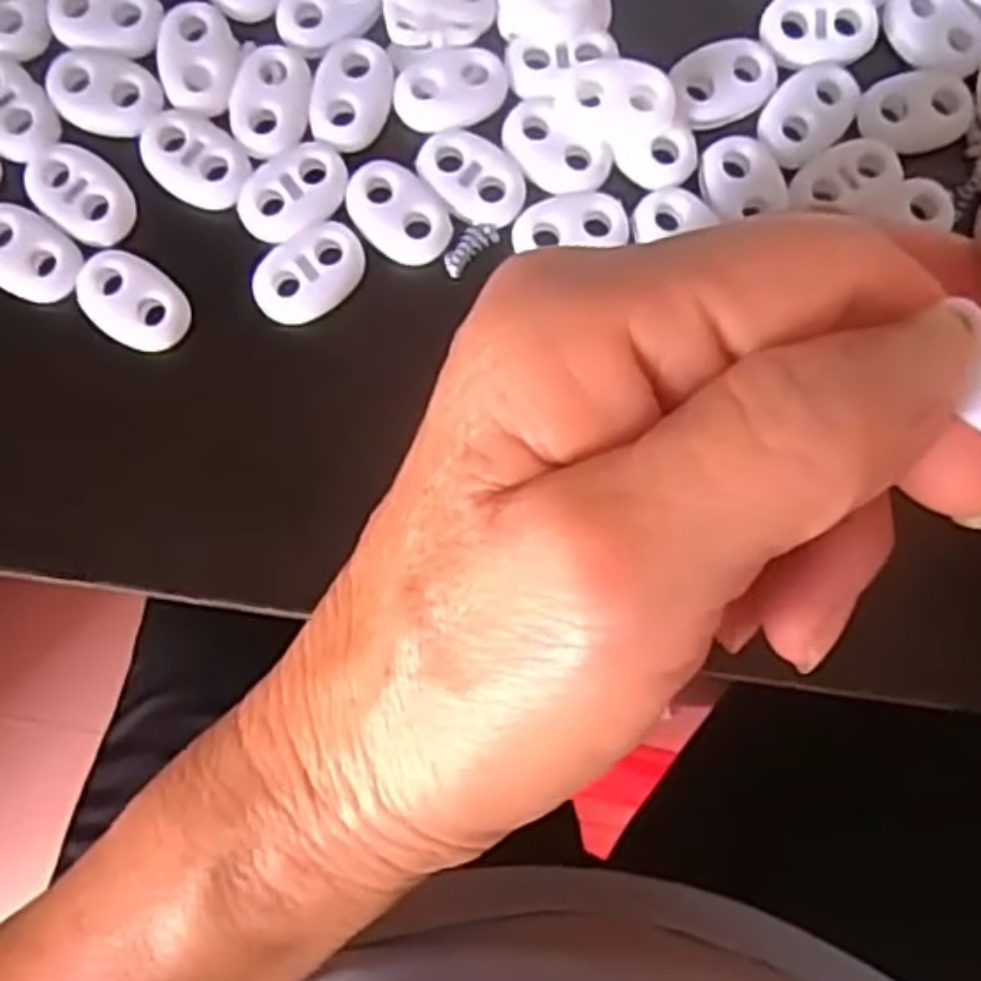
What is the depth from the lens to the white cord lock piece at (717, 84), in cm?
20.5
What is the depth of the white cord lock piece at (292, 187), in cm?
20.1
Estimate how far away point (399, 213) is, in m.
0.198
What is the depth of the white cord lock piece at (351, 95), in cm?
20.1
